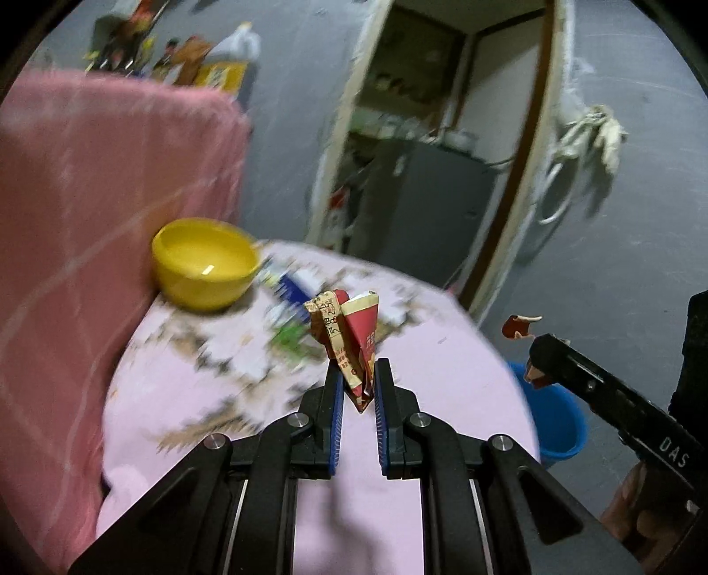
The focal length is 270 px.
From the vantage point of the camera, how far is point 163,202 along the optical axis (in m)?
0.244

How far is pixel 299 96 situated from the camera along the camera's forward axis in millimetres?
558

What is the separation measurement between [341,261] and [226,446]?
1.324 ft

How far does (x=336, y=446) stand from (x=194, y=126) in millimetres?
368

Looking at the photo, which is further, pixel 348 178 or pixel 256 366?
pixel 348 178

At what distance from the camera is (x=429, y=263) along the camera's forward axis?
4.343ft

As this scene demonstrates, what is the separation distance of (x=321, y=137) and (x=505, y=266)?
0.810 m

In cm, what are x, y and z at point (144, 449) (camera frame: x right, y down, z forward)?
(-16.7, 12.0, 14.0)

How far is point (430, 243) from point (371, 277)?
91.9 cm

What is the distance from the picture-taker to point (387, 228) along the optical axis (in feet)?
3.965

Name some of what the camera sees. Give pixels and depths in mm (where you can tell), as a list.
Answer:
- blue bucket [557,419]: 435 mm
- red scrap [517,327]
- grey cabinet [421,204]: 1145 mm
- pink table [442,367]: 312 mm
- yellow bowl [205,262]: 350 mm

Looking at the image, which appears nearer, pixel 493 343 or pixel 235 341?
pixel 235 341

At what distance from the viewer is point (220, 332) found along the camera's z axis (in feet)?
0.893

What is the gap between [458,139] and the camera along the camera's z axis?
3.743 feet

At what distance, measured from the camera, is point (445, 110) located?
159.7cm

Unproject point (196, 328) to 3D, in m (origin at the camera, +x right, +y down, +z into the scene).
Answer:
(-0.174, 0.033, 0.260)

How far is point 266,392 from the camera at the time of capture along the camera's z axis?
21.9 cm

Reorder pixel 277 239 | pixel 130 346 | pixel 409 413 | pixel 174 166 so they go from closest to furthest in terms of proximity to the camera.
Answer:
pixel 409 413
pixel 130 346
pixel 174 166
pixel 277 239
